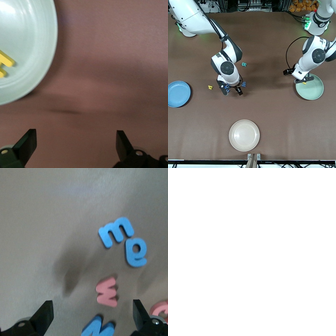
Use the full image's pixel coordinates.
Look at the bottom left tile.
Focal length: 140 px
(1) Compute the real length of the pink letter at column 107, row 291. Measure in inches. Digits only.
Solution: 1.3
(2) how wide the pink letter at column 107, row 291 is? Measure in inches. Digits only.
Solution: 1.0
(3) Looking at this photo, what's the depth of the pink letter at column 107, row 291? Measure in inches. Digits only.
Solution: 6.6
